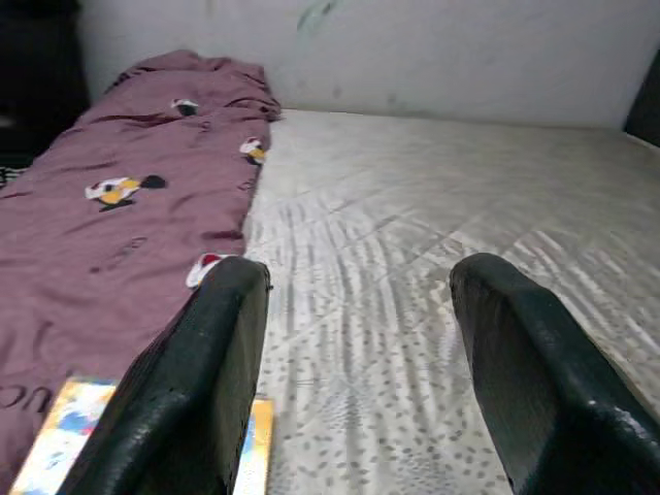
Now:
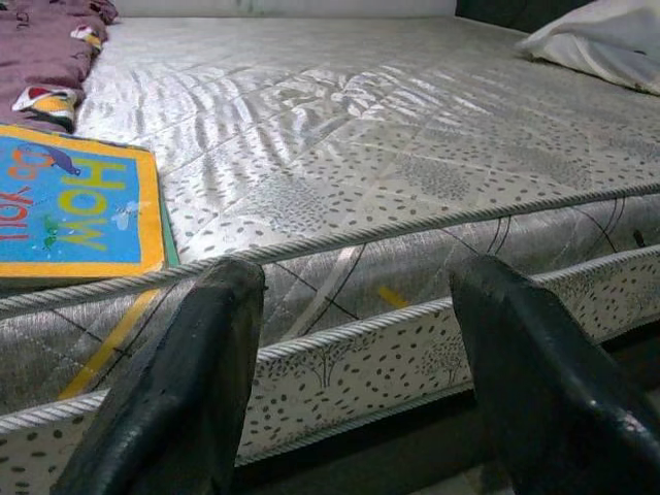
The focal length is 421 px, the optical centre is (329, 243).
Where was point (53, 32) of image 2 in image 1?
[227, 147]
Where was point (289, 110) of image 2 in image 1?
[436, 312]
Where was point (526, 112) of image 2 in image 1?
out of view
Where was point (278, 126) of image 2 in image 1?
[425, 346]
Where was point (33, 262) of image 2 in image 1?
out of view
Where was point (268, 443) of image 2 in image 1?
out of view
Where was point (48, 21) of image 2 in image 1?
[225, 129]
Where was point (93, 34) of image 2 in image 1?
[258, 147]
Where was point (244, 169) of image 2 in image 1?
[388, 431]
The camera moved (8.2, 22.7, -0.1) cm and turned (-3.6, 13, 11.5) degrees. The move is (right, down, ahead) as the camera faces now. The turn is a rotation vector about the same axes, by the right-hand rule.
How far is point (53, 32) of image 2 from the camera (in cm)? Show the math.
In image 1: (227, 147)
Lens distortion: small
With the camera's turn undone = (227, 147) rotated by (3.6, -13, -11.5) degrees = (93, 144)
Disparity in y = 144 - 32 = 112 px
Pixels from centre = 144 - 243 = -99 px
Depth = (focal length * move down - pixels from centre * move ahead) / disparity = (421 * 22.7 - (-99) * (-0.1)) / 112 = (9556.7 - 9.9) / 112 = 9546.8 / 112 = 85.2 cm
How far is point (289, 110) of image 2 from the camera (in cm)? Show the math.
In image 1: (436, 312)
Lens distortion: small
With the camera's turn undone = (436, 312) rotated by (3.6, -13, -11.5) degrees = (347, 271)
Disparity in y = 271 - 110 = 161 px
Pixels from centre = 271 - 243 = 28 px
Depth = (focal length * move down - pixels from centre * move ahead) / disparity = (421 * 22.7 - 28 * (-0.1)) / 161 = (9556.7 - (-2.8)) / 161 = 9559.5 / 161 = 59.4 cm
